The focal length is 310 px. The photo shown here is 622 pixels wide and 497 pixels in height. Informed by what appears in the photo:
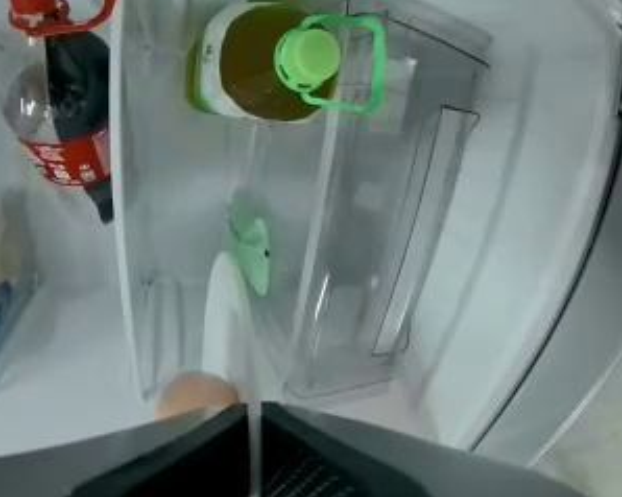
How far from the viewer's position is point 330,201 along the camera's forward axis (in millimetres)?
273

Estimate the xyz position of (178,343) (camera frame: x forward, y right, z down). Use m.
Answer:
(0.397, -0.179, 0.132)

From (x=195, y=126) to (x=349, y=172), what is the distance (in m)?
0.310

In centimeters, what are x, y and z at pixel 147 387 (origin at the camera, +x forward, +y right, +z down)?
(31.5, -18.5, 16.3)

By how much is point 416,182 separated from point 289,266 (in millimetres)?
178

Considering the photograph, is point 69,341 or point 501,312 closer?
point 501,312

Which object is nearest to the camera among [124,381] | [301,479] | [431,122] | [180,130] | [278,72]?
[301,479]

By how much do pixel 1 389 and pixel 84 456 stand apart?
37.1 cm

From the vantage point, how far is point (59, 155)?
20.5cm

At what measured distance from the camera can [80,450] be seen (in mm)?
57

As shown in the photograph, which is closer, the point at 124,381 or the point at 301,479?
the point at 301,479

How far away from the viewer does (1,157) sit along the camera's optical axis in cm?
33.9

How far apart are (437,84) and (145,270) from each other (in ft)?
1.684

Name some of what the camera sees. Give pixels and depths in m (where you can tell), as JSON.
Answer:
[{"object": "egg", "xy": [195, 395], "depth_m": 0.120}, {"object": "plate", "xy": [222, 316]}]

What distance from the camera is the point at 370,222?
293 mm

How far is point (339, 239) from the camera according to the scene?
0.955 ft

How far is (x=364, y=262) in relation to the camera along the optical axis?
30.8cm

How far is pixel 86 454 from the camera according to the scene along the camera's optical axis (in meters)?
0.057
